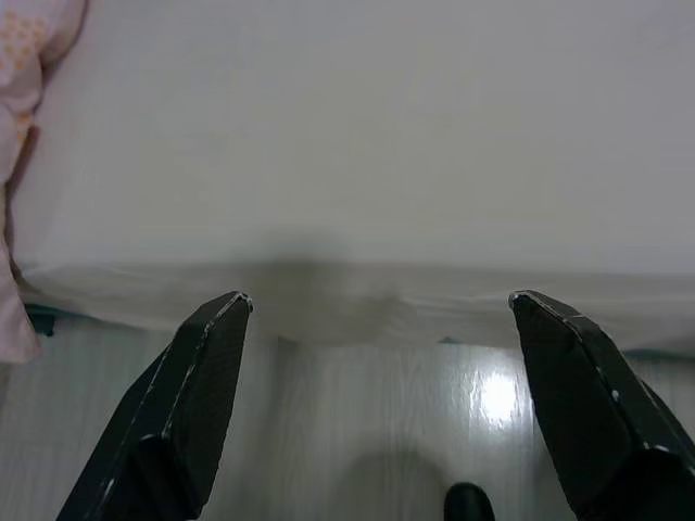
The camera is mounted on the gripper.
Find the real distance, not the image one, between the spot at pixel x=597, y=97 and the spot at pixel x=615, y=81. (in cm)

1.4 cm

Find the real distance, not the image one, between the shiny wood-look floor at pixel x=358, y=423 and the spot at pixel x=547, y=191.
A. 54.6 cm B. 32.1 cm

A

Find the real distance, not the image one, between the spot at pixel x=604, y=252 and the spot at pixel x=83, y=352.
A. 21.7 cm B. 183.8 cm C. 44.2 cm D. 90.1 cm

D

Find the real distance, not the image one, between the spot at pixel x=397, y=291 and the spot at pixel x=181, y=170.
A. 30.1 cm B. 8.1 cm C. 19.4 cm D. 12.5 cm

C

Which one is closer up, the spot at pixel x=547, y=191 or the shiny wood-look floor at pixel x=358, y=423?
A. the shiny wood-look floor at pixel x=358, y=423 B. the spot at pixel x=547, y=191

B

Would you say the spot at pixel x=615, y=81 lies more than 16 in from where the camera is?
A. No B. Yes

A

